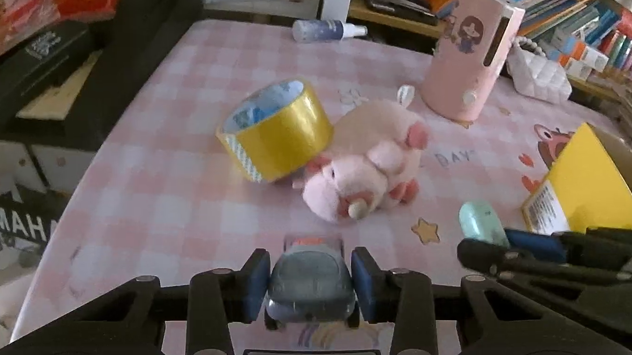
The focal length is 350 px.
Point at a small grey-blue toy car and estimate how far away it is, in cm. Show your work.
Pixel: (309, 286)
Edges: (270, 280), (351, 277)
Apparent size = √((351 - 270)² + (280 - 277)²) = 81 px
Physical size ≈ 2.9 cm
Distance from the camera = focal length × physical size / apparent size = 350 × 2.9 / 81 = 12.5 cm
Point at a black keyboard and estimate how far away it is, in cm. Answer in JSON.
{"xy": [140, 36], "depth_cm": 36.2}
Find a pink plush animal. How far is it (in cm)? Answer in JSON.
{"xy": [366, 167], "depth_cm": 24.1}
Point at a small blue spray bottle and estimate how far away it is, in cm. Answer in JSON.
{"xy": [325, 30], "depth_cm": 47.7}
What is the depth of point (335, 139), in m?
0.255
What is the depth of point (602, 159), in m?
0.209
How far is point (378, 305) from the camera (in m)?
0.095
